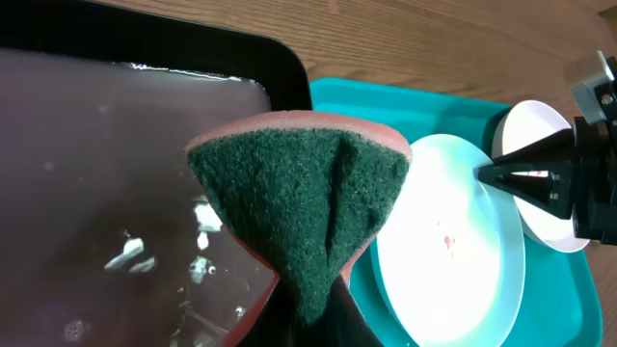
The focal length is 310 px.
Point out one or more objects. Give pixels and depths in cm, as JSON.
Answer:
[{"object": "black-rimmed dark tray", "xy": [96, 145], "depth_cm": 16.4}, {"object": "turquoise tray", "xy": [387, 101], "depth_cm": 28.2}]

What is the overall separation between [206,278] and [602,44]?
994mm

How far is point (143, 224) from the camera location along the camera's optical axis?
0.17 m

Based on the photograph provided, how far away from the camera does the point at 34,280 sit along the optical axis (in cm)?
14.0

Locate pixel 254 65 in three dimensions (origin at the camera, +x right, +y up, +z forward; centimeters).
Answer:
(-3.6, 7.1, 20.3)

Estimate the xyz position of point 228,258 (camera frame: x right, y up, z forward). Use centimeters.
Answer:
(-4.8, -5.0, 18.6)

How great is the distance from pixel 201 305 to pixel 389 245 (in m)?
0.15

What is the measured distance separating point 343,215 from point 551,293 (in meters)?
0.43

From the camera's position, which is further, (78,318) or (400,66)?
(400,66)

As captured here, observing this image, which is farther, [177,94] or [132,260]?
[177,94]

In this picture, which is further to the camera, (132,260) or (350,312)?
(132,260)

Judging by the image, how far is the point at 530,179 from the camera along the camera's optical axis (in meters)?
0.29

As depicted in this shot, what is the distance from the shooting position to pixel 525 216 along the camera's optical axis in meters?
0.36

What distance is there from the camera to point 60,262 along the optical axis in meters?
0.15

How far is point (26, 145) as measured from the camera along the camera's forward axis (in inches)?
5.85

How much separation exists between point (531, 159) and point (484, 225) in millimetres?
83

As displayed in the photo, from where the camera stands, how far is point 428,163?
284mm

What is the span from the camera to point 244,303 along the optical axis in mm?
185
